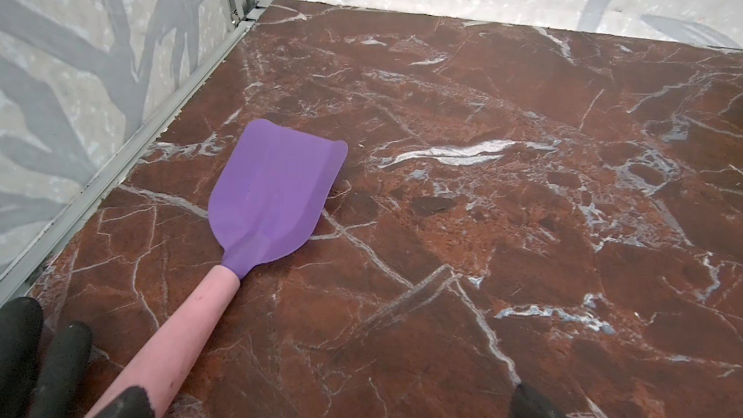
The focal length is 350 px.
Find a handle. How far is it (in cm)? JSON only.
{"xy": [158, 367], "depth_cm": 14.8}
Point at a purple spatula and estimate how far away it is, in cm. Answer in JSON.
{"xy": [274, 184], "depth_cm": 21.3}
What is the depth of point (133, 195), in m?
0.234
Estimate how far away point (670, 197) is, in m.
0.219
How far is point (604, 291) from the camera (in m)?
0.184
